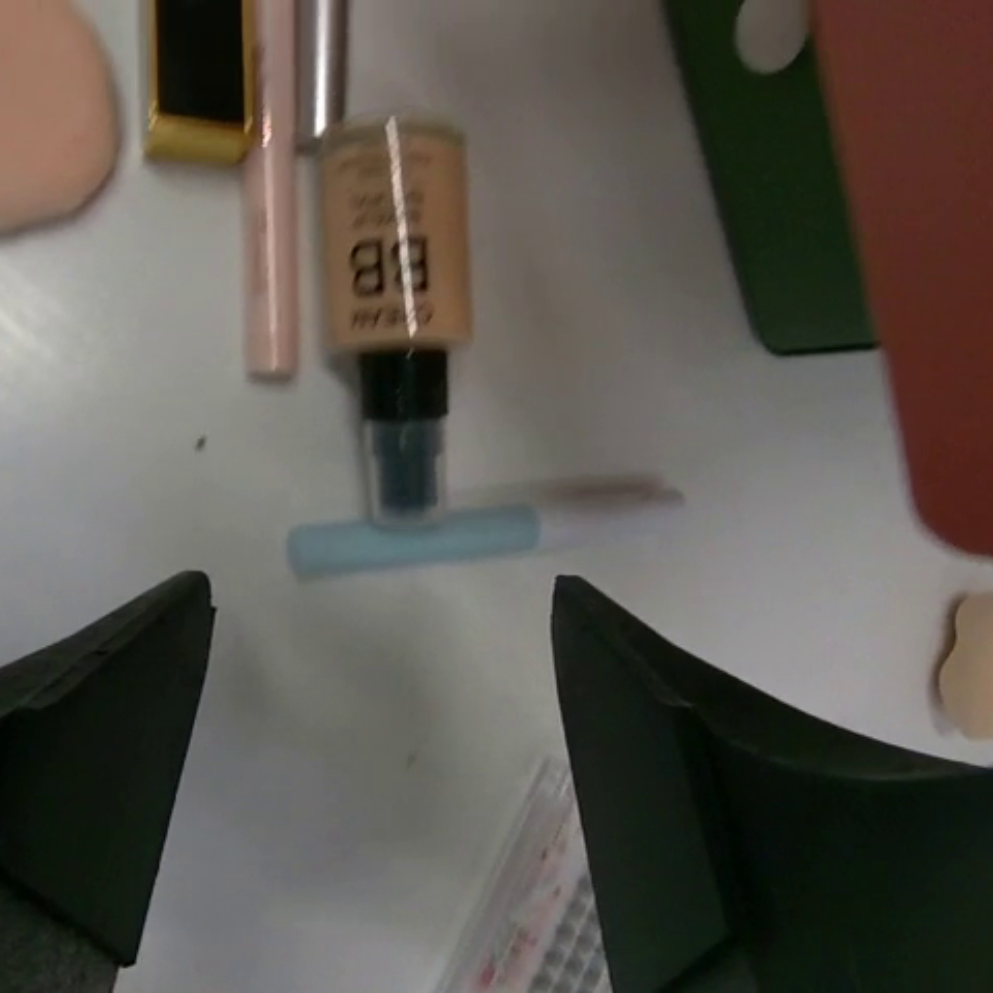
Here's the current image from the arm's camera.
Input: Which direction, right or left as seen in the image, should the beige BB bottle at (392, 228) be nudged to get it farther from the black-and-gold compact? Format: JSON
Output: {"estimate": "right"}
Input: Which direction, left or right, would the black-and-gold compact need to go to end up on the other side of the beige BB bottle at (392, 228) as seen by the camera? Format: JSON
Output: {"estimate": "right"}
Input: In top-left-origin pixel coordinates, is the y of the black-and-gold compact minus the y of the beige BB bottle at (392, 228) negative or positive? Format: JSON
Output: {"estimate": "negative"}
